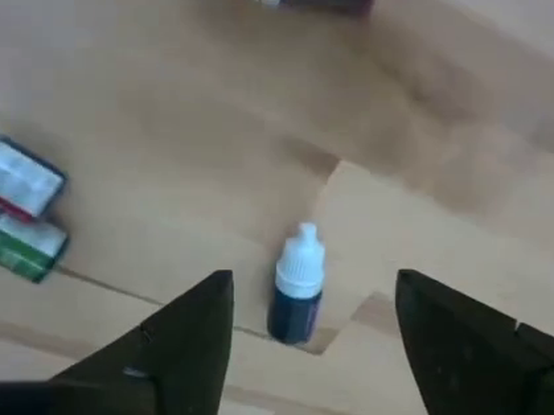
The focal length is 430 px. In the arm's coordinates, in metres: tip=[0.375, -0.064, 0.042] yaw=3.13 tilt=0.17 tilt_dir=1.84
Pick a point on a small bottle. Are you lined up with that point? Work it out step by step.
Small bottle: pixel (23, 246)
Where the gripper would land: (306, 200)
Offset right in the image ≈ -0.092 m
Offset up in the image ≈ -0.005 m
Image right, in the arm's axes = (cos(yaw), sin(yaw)) = (cos(3.13), sin(3.13)) = (-1.000, 0.012)
Image up, in the arm's axes = (-sin(yaw), cos(yaw)) = (-0.012, -1.000)
Move = offset right × image right + offset up × image up = -0.092 × (-1.000, 0.012) + (-0.005) × (-0.012, -1.000) = (0.092, 0.004) m
Goal = tip + move = (0.375, -0.064) + (0.092, 0.004) = (0.467, -0.060) m
Length of the move = √(0.092² + 0.004²) = 0.092 m
Lined up (within 0.02 m)? 0.092 ≥ 0.02, so no
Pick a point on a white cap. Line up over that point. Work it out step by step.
White cap: pixel (299, 280)
Where the gripper would land: (306, 200)
Offset right in the image ≈ -0.003 m
Offset up in the image ≈ -0.028 m
Image right, in the arm's axes = (cos(yaw), sin(yaw)) = (cos(3.13), sin(3.13)) = (-1.000, 0.012)
Image up, in the arm's axes = (-sin(yaw), cos(yaw)) = (-0.012, -1.000)
Move = offset right × image right + offset up × image up = -0.003 × (-1.000, 0.012) + (-0.028) × (-0.012, -1.000) = (0.003, 0.028) m
Goal = tip + move = (0.375, -0.064) + (0.003, 0.028) = (0.378, -0.036) m
Length of the move = √(0.003² + 0.028²) = 0.028 m
Already lined up (within 0.02 m)? 0.028 ≥ 0.02, so no
